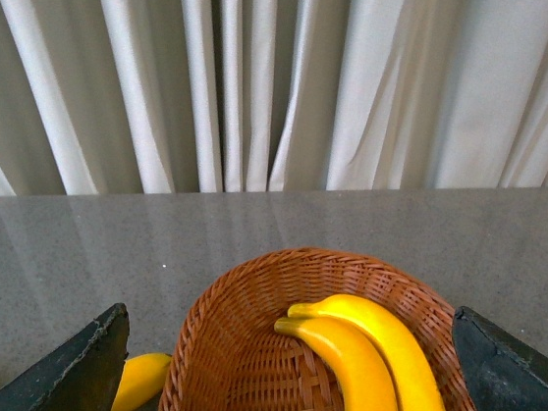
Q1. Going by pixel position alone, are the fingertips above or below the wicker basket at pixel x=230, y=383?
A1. above

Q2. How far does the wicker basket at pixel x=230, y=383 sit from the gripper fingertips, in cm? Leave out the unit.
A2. 26.9

